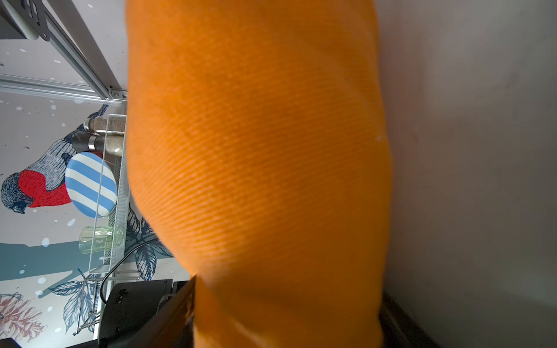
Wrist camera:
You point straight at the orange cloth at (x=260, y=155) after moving 1 cm to the left and 7 cm up.
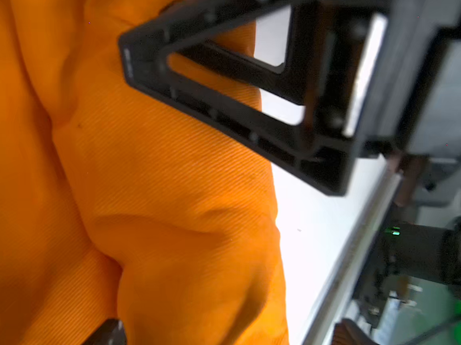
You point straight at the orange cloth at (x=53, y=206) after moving 8 cm to the left and 2 cm up.
